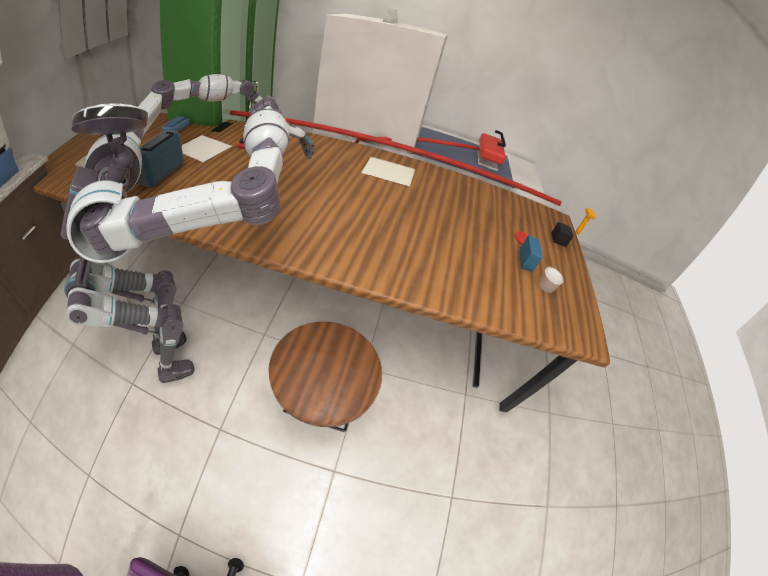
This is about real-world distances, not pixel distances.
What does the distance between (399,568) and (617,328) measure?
100.69 inches

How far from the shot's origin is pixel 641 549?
1163 mm

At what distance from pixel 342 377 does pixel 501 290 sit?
2.346 feet

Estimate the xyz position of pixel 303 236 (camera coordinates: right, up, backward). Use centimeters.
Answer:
(-31.6, 20.2, -124.6)

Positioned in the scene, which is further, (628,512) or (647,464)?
(647,464)

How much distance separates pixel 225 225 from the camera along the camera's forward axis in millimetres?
1206

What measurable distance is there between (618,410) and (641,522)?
34.47 inches

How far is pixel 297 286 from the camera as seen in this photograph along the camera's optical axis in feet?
6.669

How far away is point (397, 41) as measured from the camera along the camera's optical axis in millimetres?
1480

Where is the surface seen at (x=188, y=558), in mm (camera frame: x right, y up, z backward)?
(-885, -1224, -926)

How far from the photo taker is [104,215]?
2.042 feet

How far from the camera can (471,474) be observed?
147.2 cm

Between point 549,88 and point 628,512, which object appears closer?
point 628,512

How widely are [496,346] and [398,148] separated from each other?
139.4 centimetres

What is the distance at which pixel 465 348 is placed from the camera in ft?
6.490

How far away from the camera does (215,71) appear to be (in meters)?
1.485

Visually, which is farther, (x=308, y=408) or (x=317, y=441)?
(x=317, y=441)

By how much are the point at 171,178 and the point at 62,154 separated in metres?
1.270

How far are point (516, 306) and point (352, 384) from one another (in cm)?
70.7

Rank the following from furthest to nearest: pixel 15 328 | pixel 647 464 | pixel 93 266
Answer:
pixel 647 464, pixel 15 328, pixel 93 266

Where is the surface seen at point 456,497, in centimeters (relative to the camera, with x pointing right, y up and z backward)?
(36.4, -105.2, -138.3)

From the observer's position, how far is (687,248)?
8.160 ft

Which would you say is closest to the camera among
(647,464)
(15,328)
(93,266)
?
(93,266)
